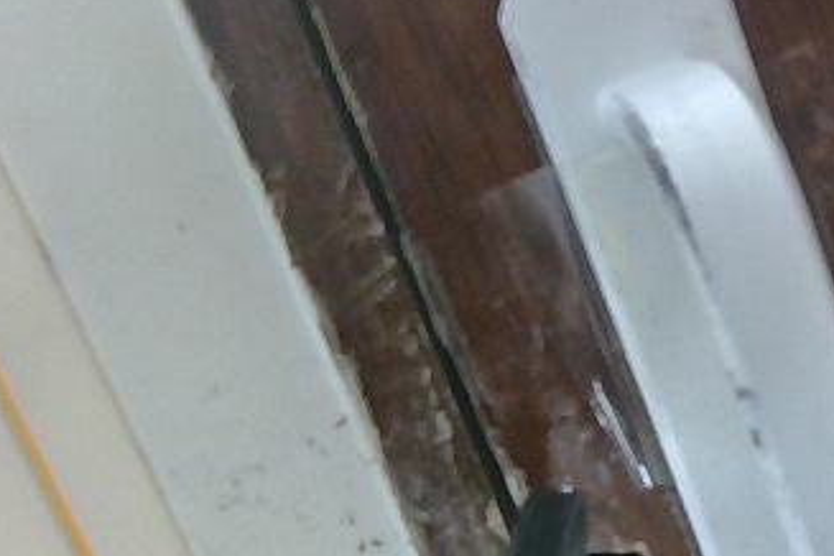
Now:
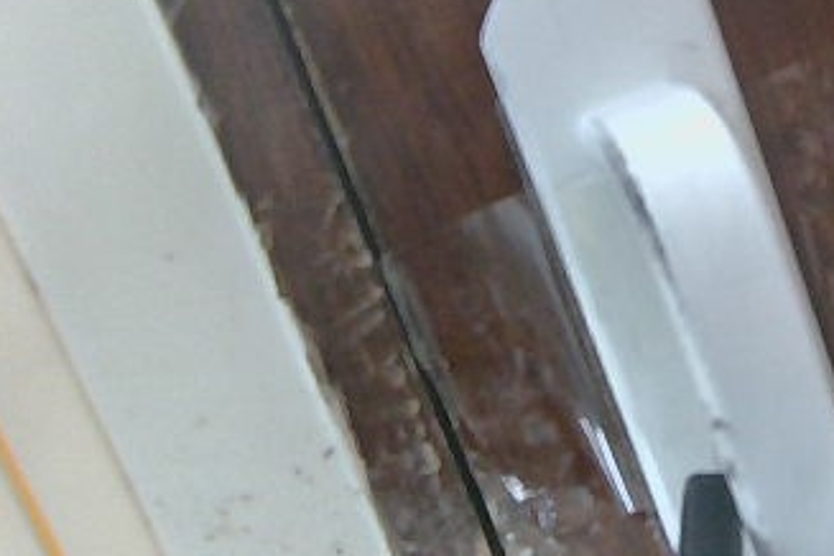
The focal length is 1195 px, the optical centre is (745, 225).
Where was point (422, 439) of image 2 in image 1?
[434, 408]
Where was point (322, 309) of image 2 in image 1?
[334, 278]
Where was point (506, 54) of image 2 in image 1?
[524, 32]
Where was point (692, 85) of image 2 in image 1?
[711, 61]
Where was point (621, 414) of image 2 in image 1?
[638, 389]
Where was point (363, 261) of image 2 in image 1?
[375, 229]
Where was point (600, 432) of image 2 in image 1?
[617, 407]
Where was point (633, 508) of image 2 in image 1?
[652, 483]
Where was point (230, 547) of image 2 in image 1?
[247, 519]
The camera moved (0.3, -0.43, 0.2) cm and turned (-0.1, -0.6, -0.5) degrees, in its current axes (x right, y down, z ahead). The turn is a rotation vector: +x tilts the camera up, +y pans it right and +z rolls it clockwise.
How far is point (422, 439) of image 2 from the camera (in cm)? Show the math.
Match in image 1: (434, 408)
Lens distortion: small
Corrected for the turn = (434, 408) rotated by (0.1, 0.6, 0.5) degrees = (446, 403)
Shift in y = 403 - 439 = -36 px
Pixels from centre = 403 - 225 = 178 px
Depth = (focal length * move down - pixels from centre * move ahead) / shift = (1195 * (-0.43) - 178 * 0.2) / (-36) = (-513.85 - 35.6) / (-36) = -549.45 / (-36) = 15.3 cm
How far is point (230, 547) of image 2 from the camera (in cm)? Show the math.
Match in image 1: (247, 519)
Lens distortion: small
Corrected for the turn = (247, 519) rotated by (0.1, 0.6, 0.5) degrees = (259, 511)
Shift in y = 511 - 547 = -36 px
Pixels from centre = 511 - 225 = 286 px
Depth = (focal length * move down - pixels from centre * move ahead) / shift = (1195 * (-0.43) - 286 * 0.2) / (-36) = (-513.85 - 57.2) / (-36) = -571.05 / (-36) = 15.9 cm
